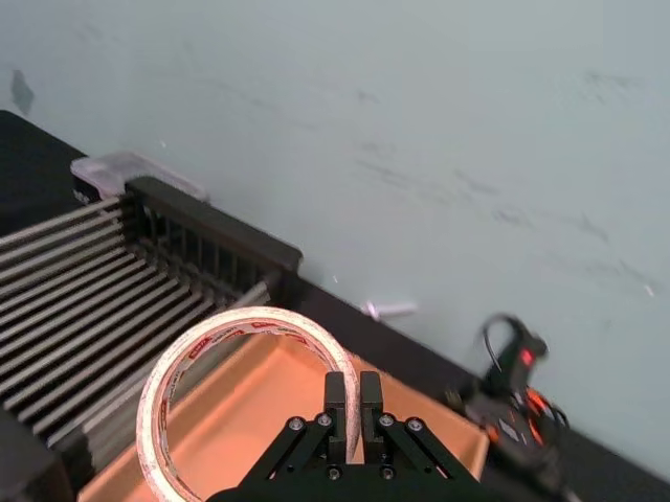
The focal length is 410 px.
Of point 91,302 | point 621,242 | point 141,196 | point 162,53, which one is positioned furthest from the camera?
point 162,53

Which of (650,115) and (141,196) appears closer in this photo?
(650,115)

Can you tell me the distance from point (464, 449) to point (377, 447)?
0.227m

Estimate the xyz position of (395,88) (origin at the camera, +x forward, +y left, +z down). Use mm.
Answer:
(361, -51, -148)

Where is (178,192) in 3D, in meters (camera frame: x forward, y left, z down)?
(0.433, 0.168, -0.068)

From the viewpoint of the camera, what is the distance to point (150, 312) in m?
0.392

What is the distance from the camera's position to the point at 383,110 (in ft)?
1.229

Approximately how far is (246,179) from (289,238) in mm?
88

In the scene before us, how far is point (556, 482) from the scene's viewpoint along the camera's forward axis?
32.2 centimetres

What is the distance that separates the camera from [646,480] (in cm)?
36.2

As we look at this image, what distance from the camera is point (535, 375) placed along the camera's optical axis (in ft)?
1.326

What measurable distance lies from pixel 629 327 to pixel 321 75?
35.2 cm

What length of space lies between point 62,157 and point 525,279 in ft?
2.184

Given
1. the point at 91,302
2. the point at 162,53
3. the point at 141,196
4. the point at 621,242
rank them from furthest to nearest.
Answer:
the point at 162,53 → the point at 141,196 → the point at 91,302 → the point at 621,242

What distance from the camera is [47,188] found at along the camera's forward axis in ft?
1.792

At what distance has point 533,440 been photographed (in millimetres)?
329

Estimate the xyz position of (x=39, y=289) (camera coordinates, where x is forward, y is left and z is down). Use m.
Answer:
(0.384, 0.281, 0.030)

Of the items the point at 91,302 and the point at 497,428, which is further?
the point at 91,302

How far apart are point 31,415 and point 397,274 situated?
1.091ft

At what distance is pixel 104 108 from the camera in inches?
22.90

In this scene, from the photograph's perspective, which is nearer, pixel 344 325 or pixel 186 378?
pixel 186 378

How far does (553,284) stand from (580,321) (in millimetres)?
41

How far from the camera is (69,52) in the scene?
1.872 feet
